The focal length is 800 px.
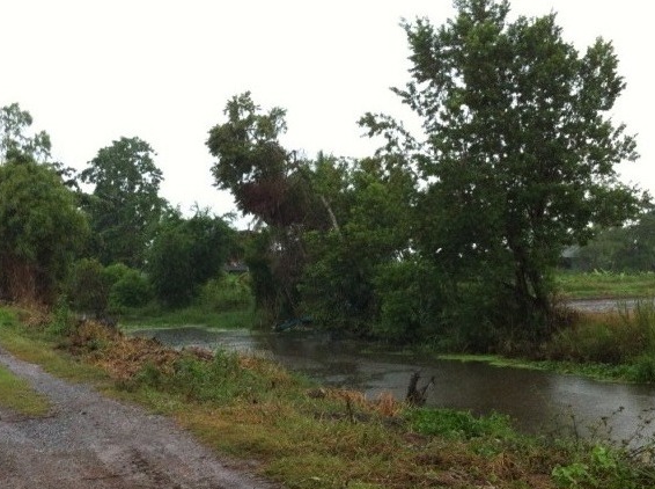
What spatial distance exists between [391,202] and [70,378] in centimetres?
1685

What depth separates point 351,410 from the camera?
32.3 ft

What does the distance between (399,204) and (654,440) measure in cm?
1957

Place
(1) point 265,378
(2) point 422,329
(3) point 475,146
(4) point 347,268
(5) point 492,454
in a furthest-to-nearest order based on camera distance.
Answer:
(4) point 347,268 → (2) point 422,329 → (3) point 475,146 → (1) point 265,378 → (5) point 492,454

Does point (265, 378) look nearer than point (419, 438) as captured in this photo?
No

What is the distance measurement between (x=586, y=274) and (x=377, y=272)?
26.5 metres

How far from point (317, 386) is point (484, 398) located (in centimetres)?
363

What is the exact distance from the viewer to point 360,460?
24.3ft

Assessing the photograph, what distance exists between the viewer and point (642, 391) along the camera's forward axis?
17.2 meters

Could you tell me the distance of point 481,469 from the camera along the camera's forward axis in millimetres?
7151

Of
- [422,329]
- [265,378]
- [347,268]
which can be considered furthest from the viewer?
[347,268]

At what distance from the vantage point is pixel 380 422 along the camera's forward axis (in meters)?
9.78

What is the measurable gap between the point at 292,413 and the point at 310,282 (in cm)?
2621

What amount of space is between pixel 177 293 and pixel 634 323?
34517 millimetres

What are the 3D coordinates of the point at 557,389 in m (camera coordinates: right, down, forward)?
(5.14, 3.25, 17.63)

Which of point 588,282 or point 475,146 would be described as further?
point 588,282

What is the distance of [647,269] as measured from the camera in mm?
54942

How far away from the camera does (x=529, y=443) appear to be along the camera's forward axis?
8746 millimetres

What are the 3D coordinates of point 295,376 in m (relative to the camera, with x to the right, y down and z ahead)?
(-0.65, 2.69, 16.33)

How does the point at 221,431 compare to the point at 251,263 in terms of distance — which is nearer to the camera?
the point at 221,431

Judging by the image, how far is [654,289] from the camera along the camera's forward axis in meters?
40.2

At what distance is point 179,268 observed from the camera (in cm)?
4914

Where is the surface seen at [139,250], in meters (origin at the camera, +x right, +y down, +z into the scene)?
(-15.34, 0.53, 65.78)
